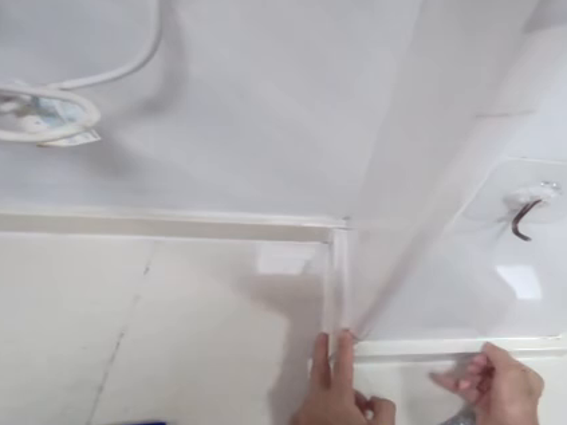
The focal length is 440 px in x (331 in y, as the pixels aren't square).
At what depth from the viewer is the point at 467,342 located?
44.2 centimetres

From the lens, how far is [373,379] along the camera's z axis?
1.558 feet

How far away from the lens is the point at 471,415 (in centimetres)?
42.4

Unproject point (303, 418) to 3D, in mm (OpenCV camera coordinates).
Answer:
(19, 245, 413)

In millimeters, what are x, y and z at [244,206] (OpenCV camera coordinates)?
(-39, -8, 545)

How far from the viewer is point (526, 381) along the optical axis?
373mm

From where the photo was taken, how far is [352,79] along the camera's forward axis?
0.366 metres

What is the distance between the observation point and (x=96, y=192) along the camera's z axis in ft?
1.759

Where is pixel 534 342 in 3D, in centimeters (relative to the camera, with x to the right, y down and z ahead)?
(27.9, 20.0, 44.4)

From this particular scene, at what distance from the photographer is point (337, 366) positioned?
1.415 feet

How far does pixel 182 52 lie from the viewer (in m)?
0.355

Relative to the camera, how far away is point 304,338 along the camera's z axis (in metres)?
0.502
